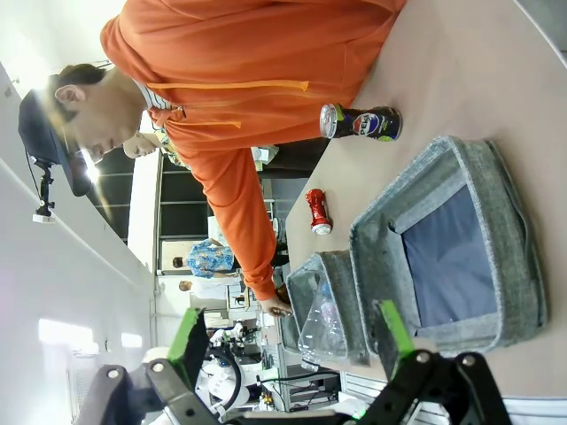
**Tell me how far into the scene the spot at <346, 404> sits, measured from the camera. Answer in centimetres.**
About 97.0 centimetres.

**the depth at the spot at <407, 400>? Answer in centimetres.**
I'd say 7.7 centimetres.

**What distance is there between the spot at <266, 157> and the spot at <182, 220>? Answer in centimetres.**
About 433.6 centimetres, straight-line.

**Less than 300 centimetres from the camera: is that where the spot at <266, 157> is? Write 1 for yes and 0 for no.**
1

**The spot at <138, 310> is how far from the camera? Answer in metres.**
I'd estimate 4.531 metres.

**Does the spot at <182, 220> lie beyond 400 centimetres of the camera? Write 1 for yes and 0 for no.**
1

